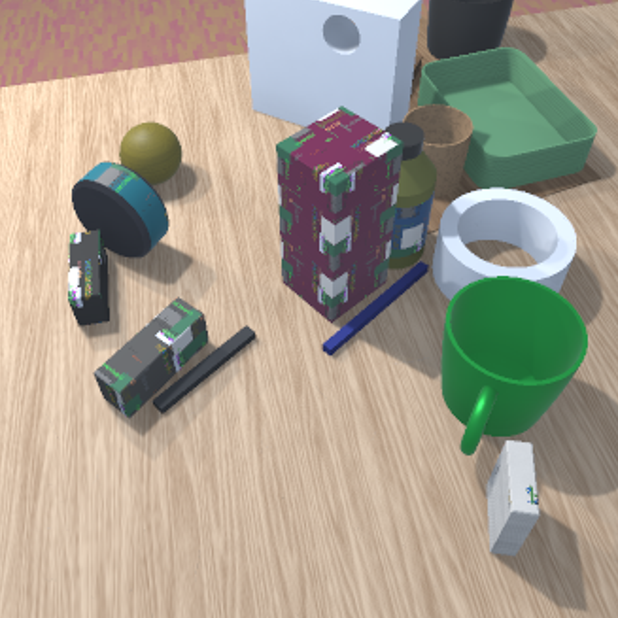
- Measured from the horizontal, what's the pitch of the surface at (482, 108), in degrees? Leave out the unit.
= 0
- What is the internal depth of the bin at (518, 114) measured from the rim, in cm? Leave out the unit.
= 4
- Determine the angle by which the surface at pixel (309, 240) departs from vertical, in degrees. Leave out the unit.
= 0
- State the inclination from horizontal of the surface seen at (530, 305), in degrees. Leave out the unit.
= 86
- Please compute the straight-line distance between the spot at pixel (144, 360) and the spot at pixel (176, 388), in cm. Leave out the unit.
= 4
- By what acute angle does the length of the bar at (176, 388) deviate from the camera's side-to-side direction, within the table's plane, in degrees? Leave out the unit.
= 47
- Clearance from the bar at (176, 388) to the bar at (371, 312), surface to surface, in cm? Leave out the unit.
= 5
